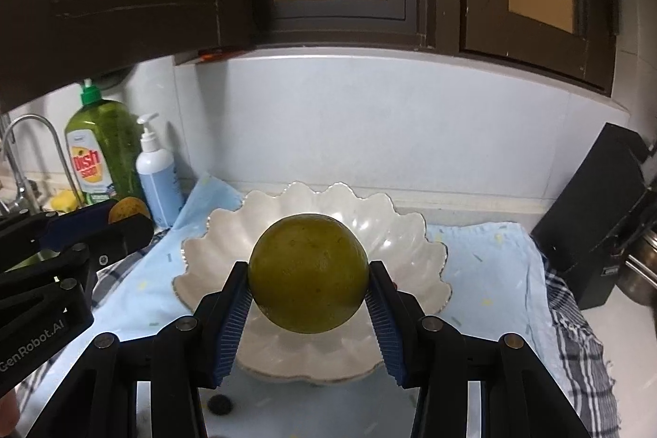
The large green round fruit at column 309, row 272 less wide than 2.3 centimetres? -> no
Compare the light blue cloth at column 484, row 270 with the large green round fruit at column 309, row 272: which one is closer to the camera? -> the large green round fruit
